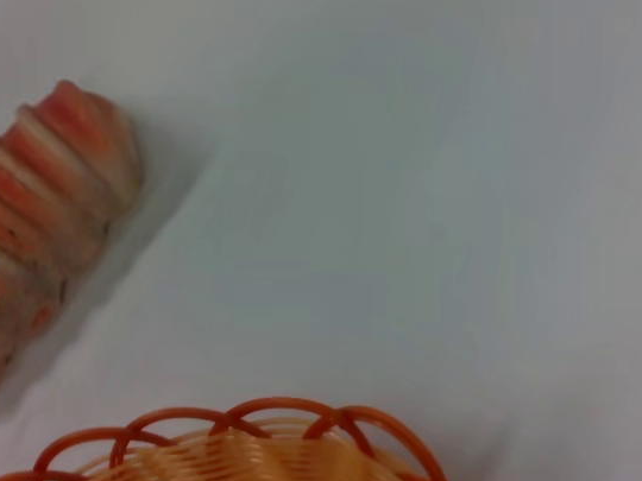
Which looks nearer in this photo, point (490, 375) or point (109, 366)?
point (490, 375)

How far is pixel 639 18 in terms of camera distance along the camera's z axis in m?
0.26

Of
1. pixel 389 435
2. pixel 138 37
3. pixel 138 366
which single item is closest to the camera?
pixel 389 435

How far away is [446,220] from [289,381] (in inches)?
3.10

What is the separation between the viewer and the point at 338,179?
0.27 m

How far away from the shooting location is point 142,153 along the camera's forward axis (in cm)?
30.7

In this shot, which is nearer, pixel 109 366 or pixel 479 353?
pixel 479 353

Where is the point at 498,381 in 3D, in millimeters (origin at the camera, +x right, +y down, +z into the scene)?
(56, 45, 229)

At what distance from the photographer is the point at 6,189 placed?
0.888 feet

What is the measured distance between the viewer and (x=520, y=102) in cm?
26.2

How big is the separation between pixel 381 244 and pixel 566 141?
73 mm

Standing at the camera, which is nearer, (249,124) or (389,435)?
(389,435)

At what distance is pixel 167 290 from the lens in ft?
0.91

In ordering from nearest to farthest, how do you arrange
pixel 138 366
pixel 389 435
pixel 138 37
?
pixel 389 435, pixel 138 366, pixel 138 37

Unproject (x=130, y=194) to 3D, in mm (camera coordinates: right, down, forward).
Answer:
(-76, -19, 288)

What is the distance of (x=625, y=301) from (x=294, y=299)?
110 millimetres

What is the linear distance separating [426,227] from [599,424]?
84 mm

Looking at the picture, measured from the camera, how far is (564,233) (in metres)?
0.24

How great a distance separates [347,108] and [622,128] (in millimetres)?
100

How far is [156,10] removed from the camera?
13.20 inches

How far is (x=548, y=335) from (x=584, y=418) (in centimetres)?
2.7

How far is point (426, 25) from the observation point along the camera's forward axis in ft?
0.94

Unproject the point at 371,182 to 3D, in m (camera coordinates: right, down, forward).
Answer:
(0.019, -0.022, 0.268)
